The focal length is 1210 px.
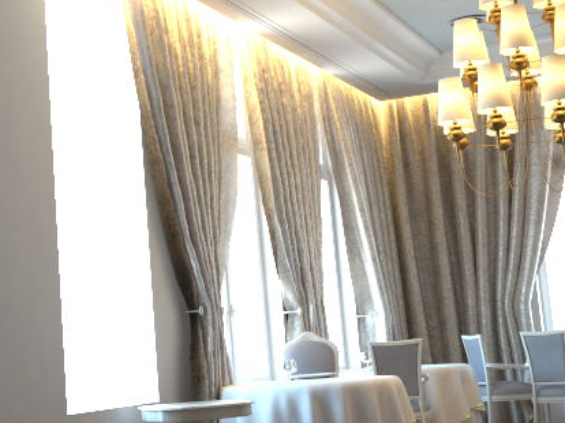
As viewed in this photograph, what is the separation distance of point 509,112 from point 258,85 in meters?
2.50

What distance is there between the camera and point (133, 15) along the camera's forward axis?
31.0 ft

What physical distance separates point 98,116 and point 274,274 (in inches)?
122

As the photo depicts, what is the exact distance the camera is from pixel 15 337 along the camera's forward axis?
292 inches

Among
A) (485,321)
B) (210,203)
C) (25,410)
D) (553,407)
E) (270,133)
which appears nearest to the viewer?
(25,410)

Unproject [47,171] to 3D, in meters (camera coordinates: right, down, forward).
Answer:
(-1.57, -0.27, 7.99)

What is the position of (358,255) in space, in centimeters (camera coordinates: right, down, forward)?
(85, 50, 1403)

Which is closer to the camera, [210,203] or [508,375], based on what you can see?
[210,203]

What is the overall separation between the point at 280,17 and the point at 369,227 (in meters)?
3.57

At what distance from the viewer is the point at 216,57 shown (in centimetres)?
1075

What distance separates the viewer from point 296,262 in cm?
1193

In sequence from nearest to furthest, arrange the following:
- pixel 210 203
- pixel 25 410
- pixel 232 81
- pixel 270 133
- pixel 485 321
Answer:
pixel 25 410
pixel 210 203
pixel 232 81
pixel 270 133
pixel 485 321

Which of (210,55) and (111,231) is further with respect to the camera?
(210,55)

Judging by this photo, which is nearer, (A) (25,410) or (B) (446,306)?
(A) (25,410)

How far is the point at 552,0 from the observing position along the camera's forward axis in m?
10.1

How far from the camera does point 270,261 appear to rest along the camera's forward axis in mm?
11998

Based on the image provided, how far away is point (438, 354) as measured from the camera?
1516cm

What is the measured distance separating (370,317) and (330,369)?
320 centimetres

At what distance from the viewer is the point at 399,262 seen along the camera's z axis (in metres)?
15.4

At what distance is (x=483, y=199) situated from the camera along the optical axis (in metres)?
14.9

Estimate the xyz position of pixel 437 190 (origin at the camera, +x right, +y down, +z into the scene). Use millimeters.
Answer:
(1858, -265, 15064)

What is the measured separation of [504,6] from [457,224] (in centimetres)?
571

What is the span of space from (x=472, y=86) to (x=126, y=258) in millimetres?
3057
